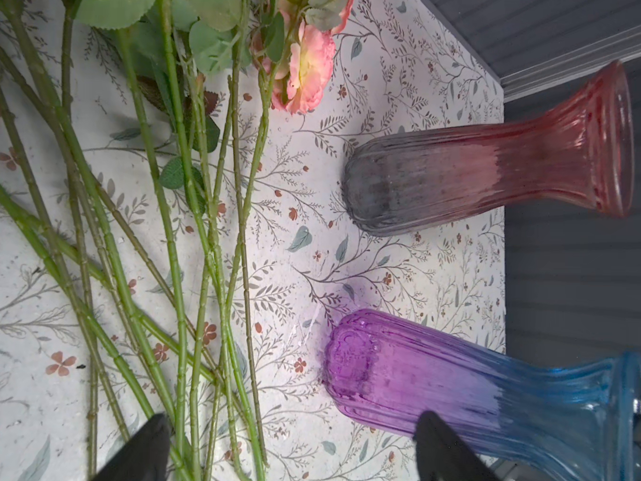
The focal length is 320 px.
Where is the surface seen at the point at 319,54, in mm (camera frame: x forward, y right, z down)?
(266, -3, -142)

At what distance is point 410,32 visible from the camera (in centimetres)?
47.5

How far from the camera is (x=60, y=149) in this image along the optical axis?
173 mm

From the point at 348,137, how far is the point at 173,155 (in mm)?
206

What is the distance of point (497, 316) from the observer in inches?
25.91

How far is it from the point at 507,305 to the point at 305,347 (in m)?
0.613

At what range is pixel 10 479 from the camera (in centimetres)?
15.9

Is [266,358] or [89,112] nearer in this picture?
[89,112]

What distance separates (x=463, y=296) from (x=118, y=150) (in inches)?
21.19

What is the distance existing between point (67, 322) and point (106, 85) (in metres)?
0.145

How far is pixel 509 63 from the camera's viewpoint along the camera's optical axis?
72.1 centimetres

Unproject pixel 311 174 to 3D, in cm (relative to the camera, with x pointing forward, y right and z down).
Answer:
(32.9, -1.1, -6.2)

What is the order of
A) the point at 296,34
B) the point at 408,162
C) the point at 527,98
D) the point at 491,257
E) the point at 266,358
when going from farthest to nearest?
the point at 527,98
the point at 491,257
the point at 408,162
the point at 266,358
the point at 296,34

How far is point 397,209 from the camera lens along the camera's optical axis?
321mm

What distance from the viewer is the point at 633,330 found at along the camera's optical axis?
0.608m

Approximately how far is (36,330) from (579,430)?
315mm

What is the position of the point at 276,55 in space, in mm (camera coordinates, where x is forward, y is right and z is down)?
(243, -35, -131)

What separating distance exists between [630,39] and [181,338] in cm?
87.4

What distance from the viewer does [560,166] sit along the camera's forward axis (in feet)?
0.767

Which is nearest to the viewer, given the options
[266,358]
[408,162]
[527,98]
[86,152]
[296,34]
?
[86,152]

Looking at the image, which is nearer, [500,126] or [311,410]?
[500,126]

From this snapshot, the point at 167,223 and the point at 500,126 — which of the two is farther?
the point at 500,126

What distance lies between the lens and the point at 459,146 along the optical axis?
0.282 metres
